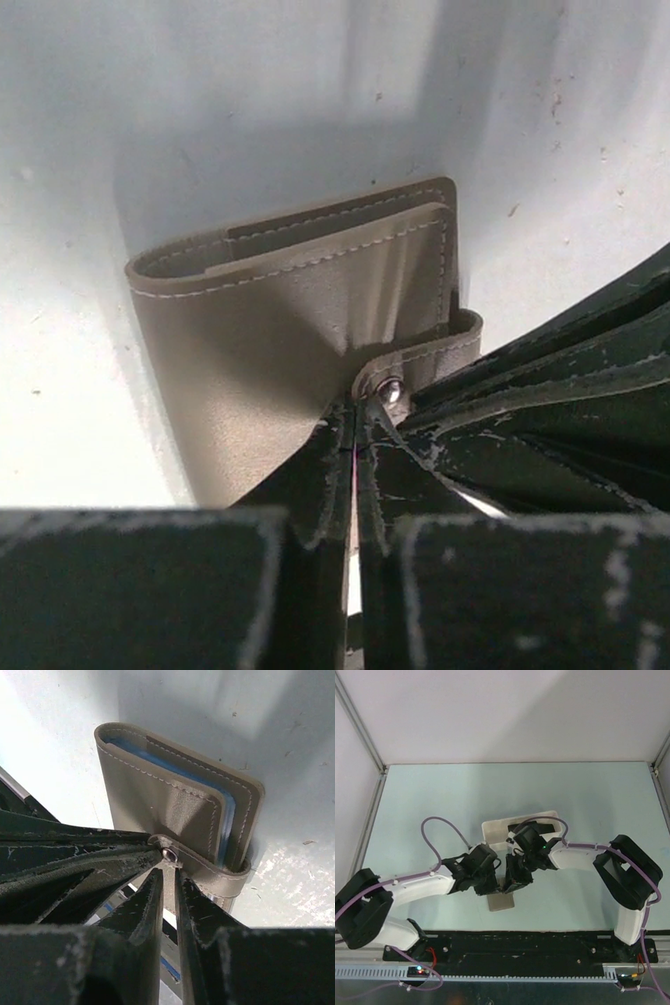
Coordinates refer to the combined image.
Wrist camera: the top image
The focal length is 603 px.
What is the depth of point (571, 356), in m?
0.12
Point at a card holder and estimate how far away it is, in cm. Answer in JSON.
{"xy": [284, 322], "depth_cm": 12.9}
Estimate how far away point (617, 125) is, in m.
0.17
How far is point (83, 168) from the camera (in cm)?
11.4
